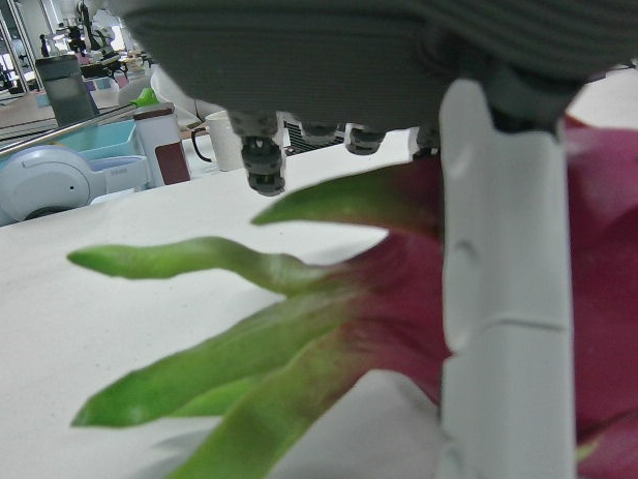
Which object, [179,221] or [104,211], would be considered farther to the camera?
[104,211]

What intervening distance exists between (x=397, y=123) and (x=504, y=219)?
36mm

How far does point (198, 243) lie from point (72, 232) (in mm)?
304

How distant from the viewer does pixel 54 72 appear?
2.857ft

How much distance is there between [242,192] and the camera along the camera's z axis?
1.498 feet

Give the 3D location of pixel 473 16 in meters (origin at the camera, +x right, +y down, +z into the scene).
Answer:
(0.021, -0.030, 0.064)

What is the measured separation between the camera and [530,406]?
2.60 inches

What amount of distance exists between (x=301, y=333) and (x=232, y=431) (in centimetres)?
3.9

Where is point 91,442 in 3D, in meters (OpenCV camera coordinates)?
(-0.093, 0.083, 0.196)

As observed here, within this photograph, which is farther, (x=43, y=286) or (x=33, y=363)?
(x=43, y=286)

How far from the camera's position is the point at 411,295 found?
0.133 meters

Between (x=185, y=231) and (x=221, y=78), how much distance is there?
31.7 cm

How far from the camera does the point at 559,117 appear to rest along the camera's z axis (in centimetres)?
7.1

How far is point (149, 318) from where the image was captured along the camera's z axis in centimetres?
27.8

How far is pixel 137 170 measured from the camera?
55.2 cm

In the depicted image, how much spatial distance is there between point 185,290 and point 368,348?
0.192 meters

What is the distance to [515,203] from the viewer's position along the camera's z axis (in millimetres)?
70

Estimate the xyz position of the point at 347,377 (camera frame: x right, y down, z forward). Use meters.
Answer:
(0.008, 0.039, 0.135)

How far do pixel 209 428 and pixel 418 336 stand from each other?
102 mm

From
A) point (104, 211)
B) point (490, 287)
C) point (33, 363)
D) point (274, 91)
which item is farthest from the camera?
point (104, 211)

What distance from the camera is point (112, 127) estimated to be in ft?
2.780

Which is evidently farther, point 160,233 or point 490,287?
point 160,233

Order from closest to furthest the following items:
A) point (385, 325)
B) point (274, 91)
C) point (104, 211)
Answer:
point (274, 91)
point (385, 325)
point (104, 211)
